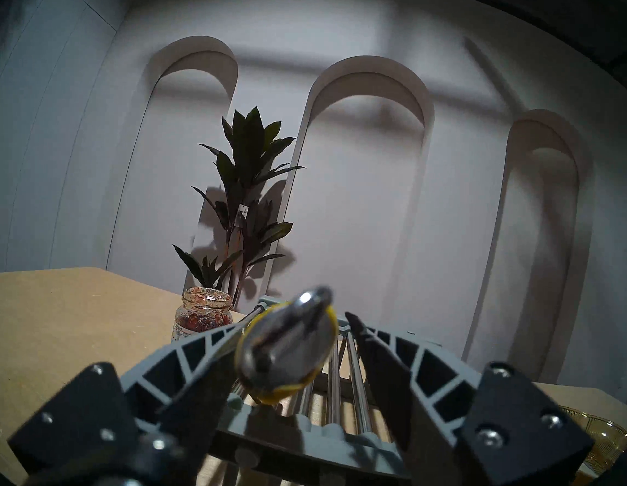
- What's the z-distance of the point at [422, 60] from the camera, in m? Leave out the unit.
= 1.6
- The point at [110, 187] is less than 0.82 metres from camera, true? Reply YES or NO.
= NO
- The point at [206, 207] is how far from the point at [75, 236], in m? Leave out the unit.
= 1.1
- Estimate the distance between the camera and the point at [183, 155]. Measure in m. Leave out the unit.
= 1.9
- Is the point at [75, 236] less than 3 metres out from the lens? Reply YES or NO.
= YES
- what is distance of the point at [206, 207] to the camera
Measure in m. Leave out the unit.
= 1.7
- Estimate the distance that separates the point at [110, 187] and the point at [275, 59]. Measure in m. Leave out the unit.
= 1.5
